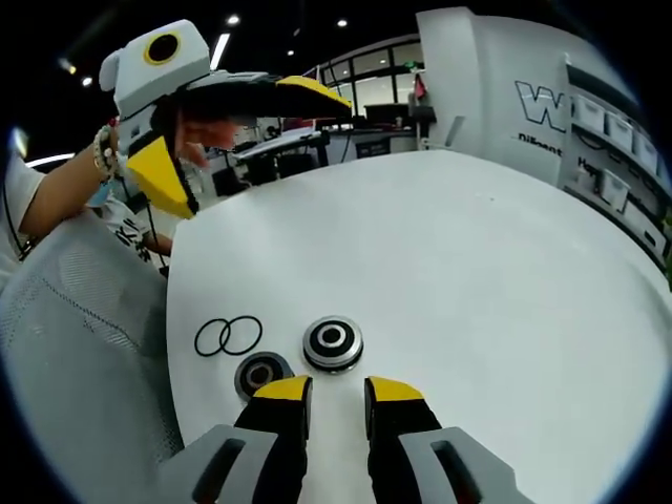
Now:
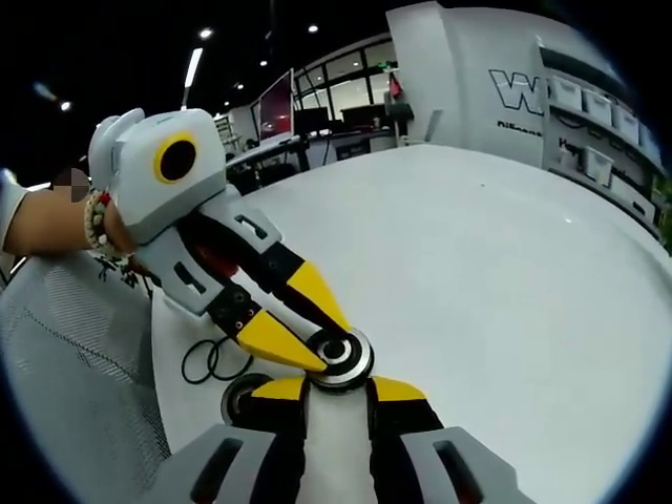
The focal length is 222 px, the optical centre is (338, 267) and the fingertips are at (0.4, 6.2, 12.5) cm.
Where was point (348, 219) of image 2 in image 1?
[359, 219]
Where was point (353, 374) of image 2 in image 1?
[346, 357]
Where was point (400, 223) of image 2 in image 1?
[408, 228]
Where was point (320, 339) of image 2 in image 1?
[320, 326]
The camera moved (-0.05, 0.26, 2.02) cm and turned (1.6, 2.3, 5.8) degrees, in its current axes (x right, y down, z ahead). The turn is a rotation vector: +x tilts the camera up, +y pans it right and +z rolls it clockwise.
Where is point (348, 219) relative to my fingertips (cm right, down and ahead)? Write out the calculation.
Match in image 1: (359, 219)
Lens distortion: small
With the camera's turn undone = (359, 219) rotated by (-1.6, -2.3, -5.8) degrees = (345, 224)
Parallax in y = 224 − 219 = 5 px, too small to triangulate
Depth by eye ≈ 30.6 cm
Right of the camera = (x − centre x) × depth / focal length = (348 − 338) × 30.6 / 222 = 1.4 cm
Down from the camera = (y − centre y) × depth / focal length = (219 − 267) × 30.6 / 222 = -6.6 cm
From the fingertips = (right, down, depth) − fingertips = (1.4, -6.6, 30.6) − (0.4, 6.2, 12.5) = (1.0, -12.8, 18.1) cm
Between the fingers? no
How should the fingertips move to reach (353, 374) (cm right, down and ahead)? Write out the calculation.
Match in image 1: (346, 357)
Lens distortion: too large to triangulate
Depth by eye ≈ 11.3 cm
Right of the camera ≈ 0.8 cm
Down from the camera ≈ 6.0 cm
From the fingertips = (right, down, depth) − fingertips = (0.8, 6.0, 11.3) − (0.4, 6.2, 12.5) = (0.4, -0.2, -1.2) cm
Between the fingers? yes
